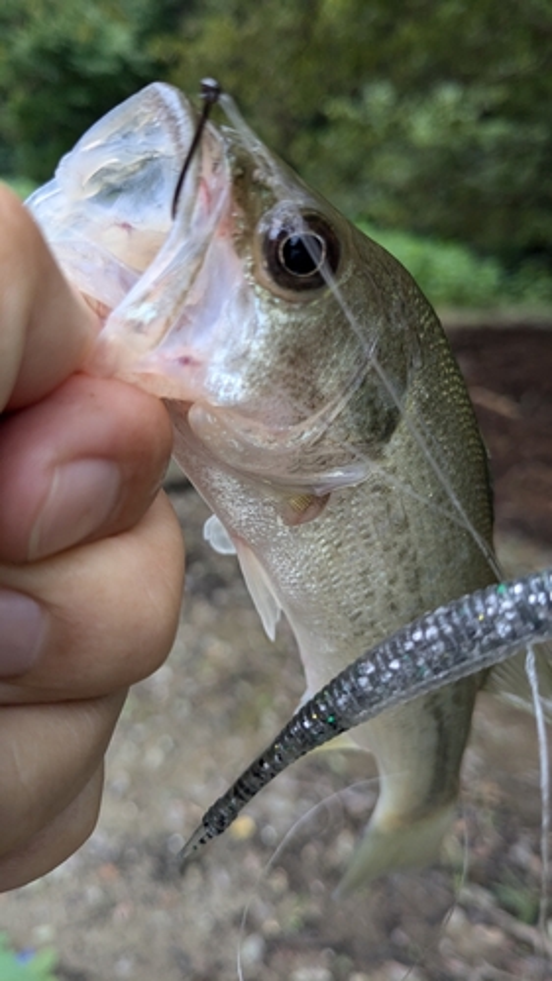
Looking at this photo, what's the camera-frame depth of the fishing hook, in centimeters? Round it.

About 14 cm from the camera.

